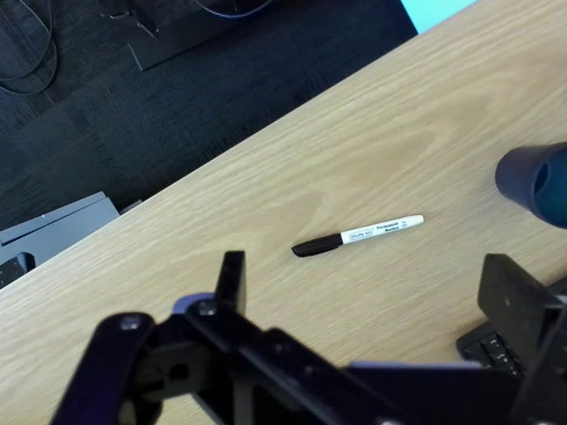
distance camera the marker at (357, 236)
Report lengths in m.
Approximately 0.453 metres
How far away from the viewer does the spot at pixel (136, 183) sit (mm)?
Approximately 1203 millimetres
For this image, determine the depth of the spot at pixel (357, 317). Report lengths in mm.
Approximately 485 millimetres
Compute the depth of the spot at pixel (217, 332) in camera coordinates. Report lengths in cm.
Approximately 10.5 centimetres
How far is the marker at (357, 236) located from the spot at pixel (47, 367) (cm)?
Approximately 38.0 centimetres
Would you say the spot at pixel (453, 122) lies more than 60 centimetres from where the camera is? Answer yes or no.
No
